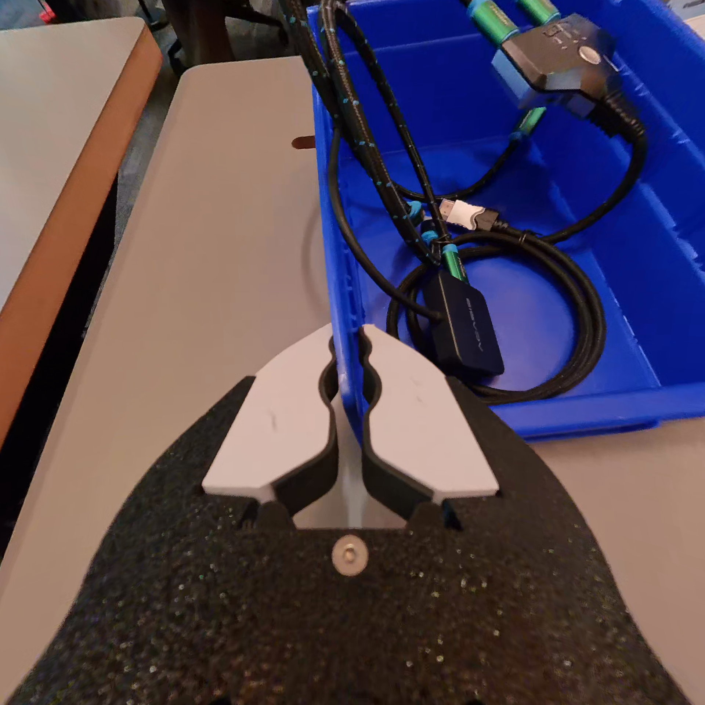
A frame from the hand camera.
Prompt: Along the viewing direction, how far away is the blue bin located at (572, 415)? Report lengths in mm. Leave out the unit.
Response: 138

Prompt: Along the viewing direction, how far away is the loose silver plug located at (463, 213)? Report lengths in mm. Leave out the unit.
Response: 239

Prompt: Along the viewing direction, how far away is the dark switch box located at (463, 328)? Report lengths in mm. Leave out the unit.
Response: 173

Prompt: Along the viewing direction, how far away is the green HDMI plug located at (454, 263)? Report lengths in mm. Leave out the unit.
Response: 199

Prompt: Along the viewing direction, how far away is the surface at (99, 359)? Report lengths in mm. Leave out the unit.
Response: 227

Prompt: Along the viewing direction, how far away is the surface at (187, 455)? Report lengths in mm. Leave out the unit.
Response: 70

